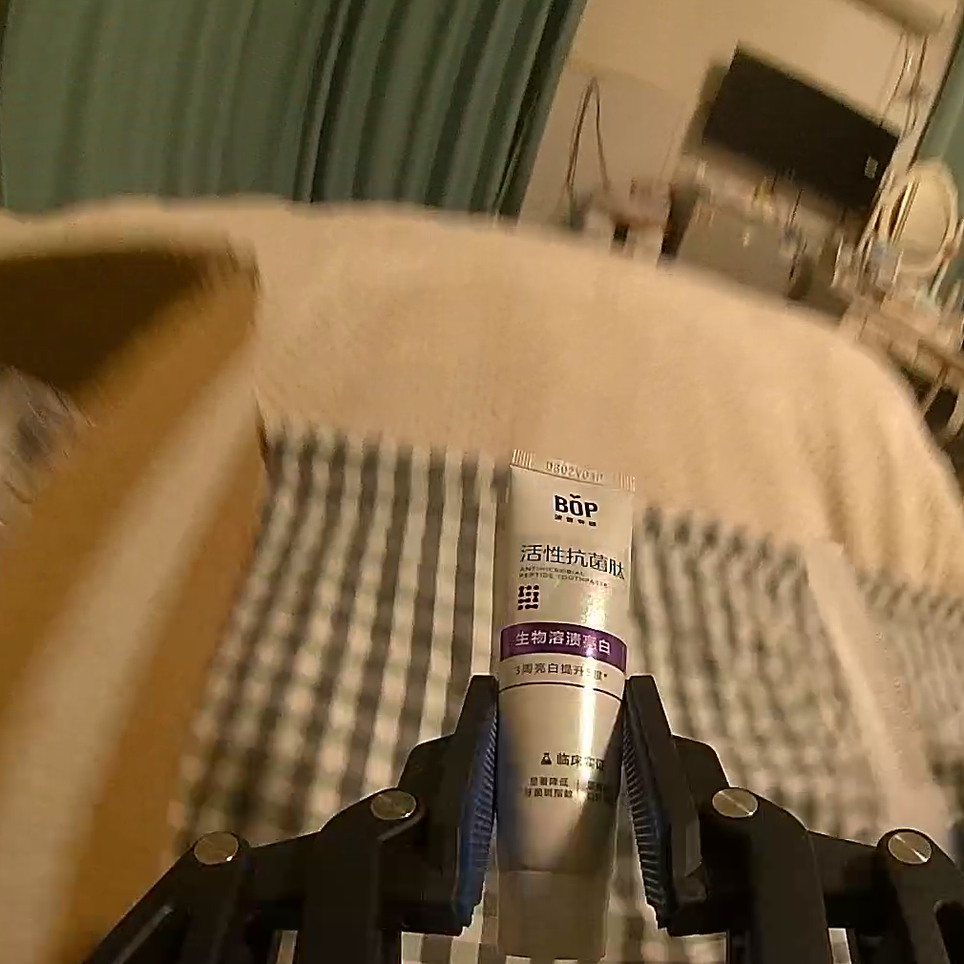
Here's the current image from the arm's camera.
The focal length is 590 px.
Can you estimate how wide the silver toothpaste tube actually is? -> Roughly 0.9 inches.
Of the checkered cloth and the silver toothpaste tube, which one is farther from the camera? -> The checkered cloth.
